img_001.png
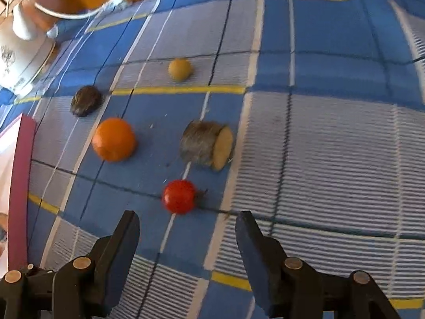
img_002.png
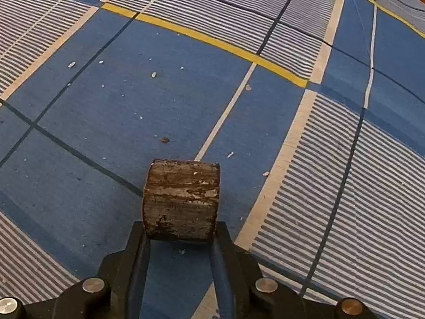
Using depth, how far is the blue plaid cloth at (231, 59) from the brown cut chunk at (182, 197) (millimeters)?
108 millimeters

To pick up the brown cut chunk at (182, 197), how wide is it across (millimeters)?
28 millimeters

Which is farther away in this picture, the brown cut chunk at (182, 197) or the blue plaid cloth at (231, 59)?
the blue plaid cloth

